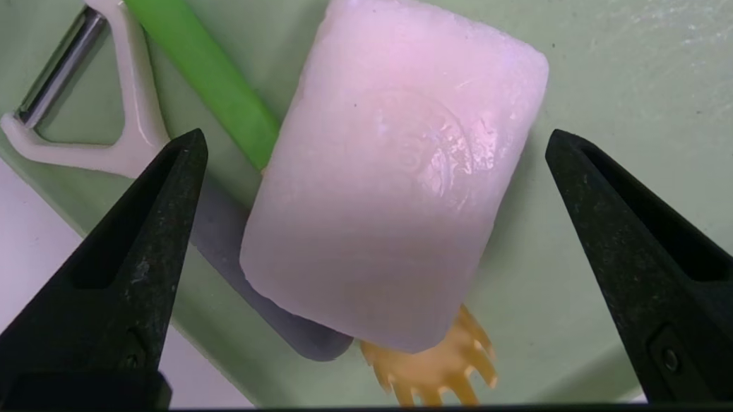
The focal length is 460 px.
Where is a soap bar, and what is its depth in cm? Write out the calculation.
Pixel: (390, 166)
Edge pixels: (328, 326), (450, 12)
Apparent size = √((450 − 328)² + (326 − 12)²) = 337 px
Actual size ≈ 8.4 cm
Distance = focal length × actual size / apparent size = 460 × 8.4 / 337 = 11.5 cm
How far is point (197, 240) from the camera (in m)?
0.152
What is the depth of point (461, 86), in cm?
10.3
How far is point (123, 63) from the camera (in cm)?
14.8
